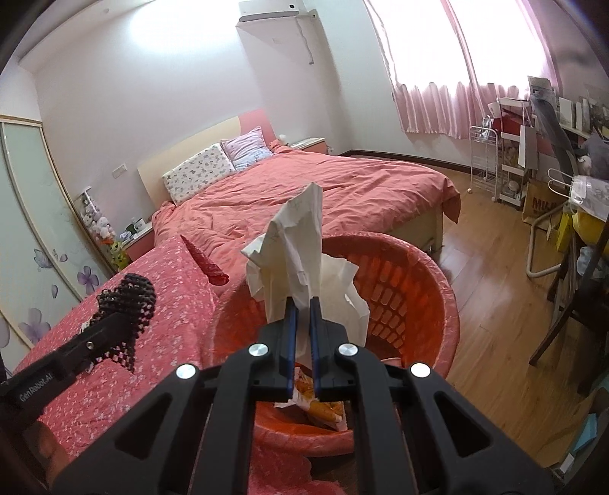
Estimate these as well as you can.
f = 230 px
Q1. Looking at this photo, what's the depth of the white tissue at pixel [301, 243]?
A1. 11 centimeters.

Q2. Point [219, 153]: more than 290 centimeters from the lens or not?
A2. No.

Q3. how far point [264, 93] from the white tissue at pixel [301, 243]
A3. 275 centimeters.

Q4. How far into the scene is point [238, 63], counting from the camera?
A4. 189 centimeters.

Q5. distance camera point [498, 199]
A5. 129 centimeters.

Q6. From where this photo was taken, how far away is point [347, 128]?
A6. 283 centimeters.

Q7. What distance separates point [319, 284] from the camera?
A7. 12 centimeters.

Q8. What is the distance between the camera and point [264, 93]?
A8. 219 centimeters.

